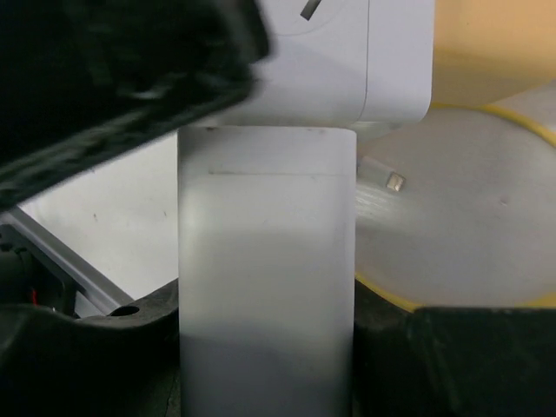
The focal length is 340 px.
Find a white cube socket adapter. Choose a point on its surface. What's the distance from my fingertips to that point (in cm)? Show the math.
Where the fingertips would meet: pixel (272, 249), depth: about 14.9 cm
White cube socket adapter: pixel (267, 195), depth: about 6.8 cm
Forward = object depth - fingertip depth = 6.8 - 14.9 = -8.1 cm
Right of the fingertips: about 0.2 cm
Down from the fingertips: about -2.1 cm
Distance = sqrt(forward^2 + right^2 + down^2) = sqrt((-8.1)^2 + 0.2^2 + (-2.1)^2) = 8.4 cm
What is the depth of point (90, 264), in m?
0.314
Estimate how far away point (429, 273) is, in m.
0.140
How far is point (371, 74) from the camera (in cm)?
7.4
